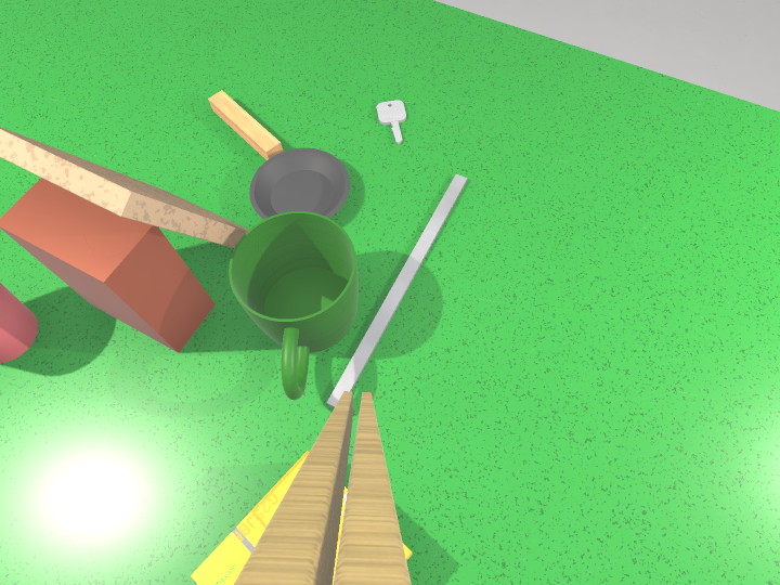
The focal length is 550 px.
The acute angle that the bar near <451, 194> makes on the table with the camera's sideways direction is 63°.
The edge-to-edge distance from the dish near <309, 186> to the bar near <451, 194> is 7.0 centimetres.
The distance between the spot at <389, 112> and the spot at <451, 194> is 11.3 centimetres.
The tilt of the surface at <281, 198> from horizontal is 0°.
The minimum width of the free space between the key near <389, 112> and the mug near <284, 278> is 14.3 centimetres.
